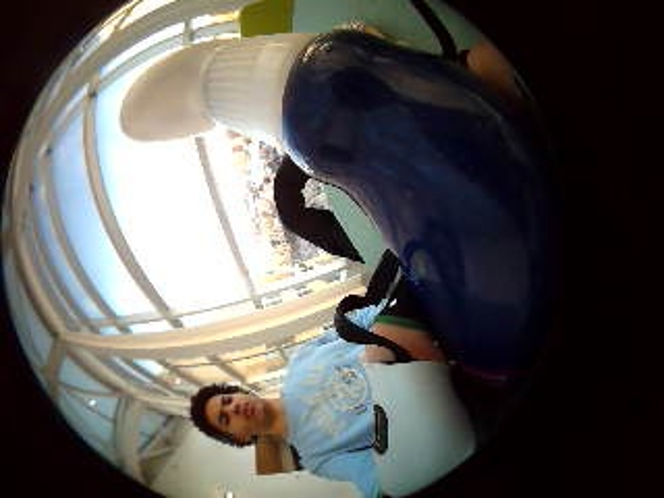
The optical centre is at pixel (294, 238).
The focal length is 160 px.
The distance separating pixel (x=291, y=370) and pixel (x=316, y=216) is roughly 0.666 meters.
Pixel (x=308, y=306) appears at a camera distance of 1.471 meters.
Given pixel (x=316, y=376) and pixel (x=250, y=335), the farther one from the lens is pixel (x=250, y=335).
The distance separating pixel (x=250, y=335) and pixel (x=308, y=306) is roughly 0.604 meters.
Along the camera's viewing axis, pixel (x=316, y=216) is 0.776 meters out.
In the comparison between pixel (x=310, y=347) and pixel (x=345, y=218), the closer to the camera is pixel (x=345, y=218).
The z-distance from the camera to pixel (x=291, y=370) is 0.473 meters.
